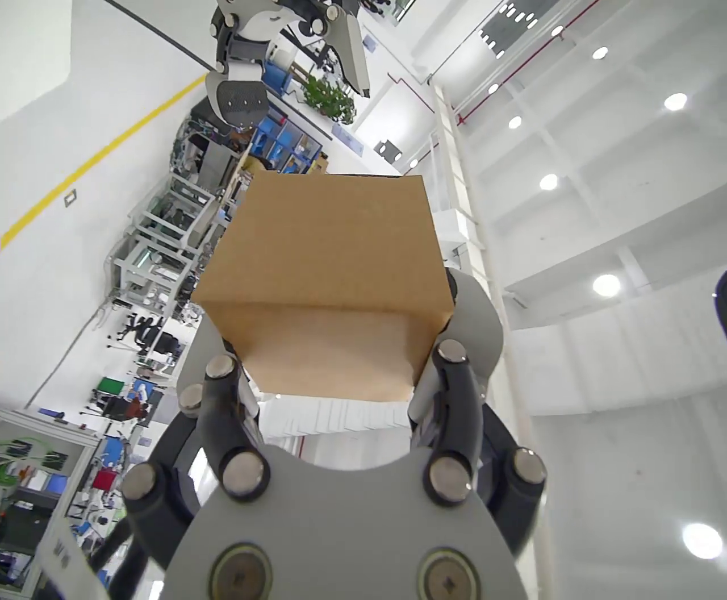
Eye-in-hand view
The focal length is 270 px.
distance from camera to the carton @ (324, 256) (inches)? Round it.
4 in.

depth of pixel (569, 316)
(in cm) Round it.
It's about 392 cm away.

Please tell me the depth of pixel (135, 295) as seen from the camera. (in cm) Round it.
Approximately 372 cm.

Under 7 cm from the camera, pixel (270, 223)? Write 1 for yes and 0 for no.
0

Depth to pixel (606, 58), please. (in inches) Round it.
Pixel (606, 58) sits about 152 in away.

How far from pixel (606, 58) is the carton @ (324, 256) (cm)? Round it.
Close to 676 cm.

